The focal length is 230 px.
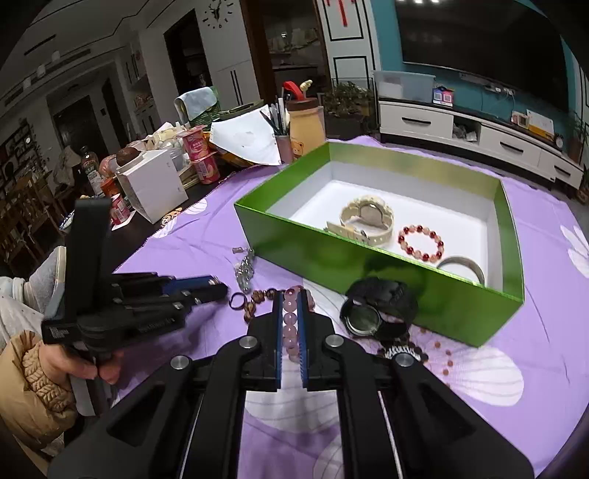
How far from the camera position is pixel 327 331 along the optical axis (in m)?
0.086

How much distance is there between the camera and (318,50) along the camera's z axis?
283.4 centimetres

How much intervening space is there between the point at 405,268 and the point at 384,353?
7.7 centimetres

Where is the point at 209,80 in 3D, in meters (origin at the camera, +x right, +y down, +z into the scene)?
(-1.137, -2.208, 2.424)

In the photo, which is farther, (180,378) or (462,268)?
(462,268)

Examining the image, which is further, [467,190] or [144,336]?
[467,190]

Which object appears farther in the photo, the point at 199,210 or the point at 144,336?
the point at 199,210

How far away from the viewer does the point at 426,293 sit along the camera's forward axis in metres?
0.141

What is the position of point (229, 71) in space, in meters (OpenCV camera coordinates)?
(-0.776, -2.112, 2.196)

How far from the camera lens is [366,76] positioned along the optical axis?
1.565 m

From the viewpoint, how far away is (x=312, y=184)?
0.339m

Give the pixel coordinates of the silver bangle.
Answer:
[466,263]

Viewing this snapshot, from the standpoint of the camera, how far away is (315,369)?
0.221ft

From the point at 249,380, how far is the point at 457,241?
0.918 feet

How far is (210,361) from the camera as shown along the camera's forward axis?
2.77 inches

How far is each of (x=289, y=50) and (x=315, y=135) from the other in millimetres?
4128

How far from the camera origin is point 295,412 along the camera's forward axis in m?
0.137

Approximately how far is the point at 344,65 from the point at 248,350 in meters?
2.283
